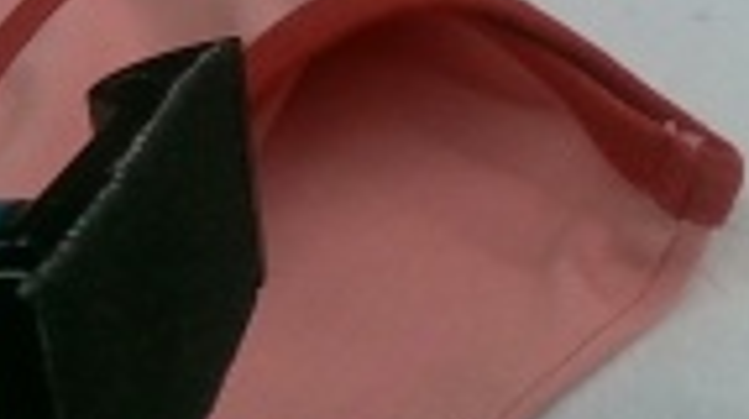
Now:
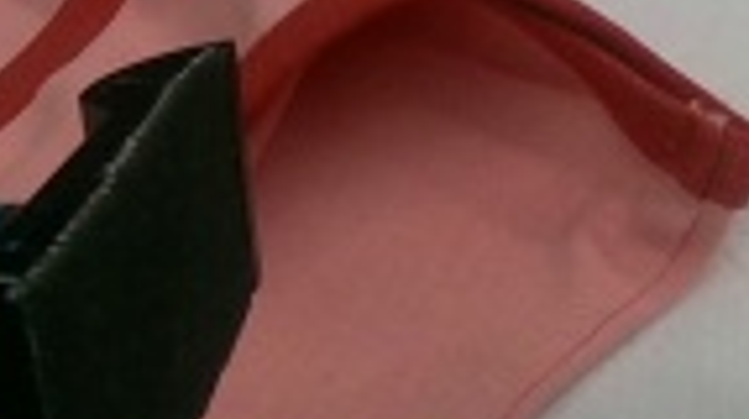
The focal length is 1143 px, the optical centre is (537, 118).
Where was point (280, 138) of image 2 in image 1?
[271, 145]
